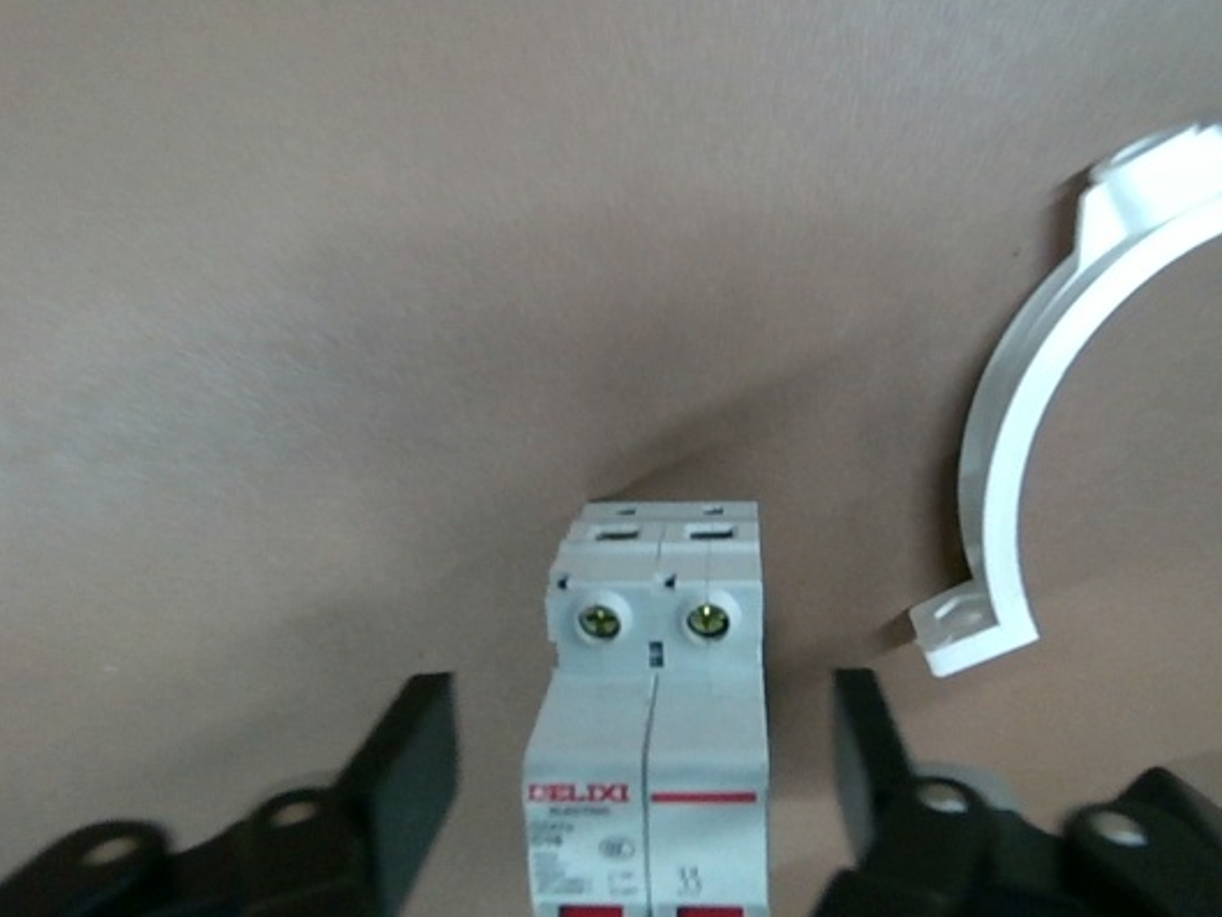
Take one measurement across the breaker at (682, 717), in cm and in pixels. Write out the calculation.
True size ≈ 3.4 cm
Endpoints: (539, 717), (765, 717)
Size in the image = 765 - 539 = 226 px
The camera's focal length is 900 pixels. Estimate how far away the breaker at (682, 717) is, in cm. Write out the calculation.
Distance from the camera = focal length · true size / size in the image = 900 · 3.4 / 226 = 13.5 cm
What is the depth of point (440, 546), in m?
0.186
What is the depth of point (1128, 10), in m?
0.156
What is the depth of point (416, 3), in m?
0.160
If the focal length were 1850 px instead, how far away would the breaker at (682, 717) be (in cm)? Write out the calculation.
Distance from the camera = focal length · true size / size in the image = 1850 · 3.4 / 226 = 27.8 cm
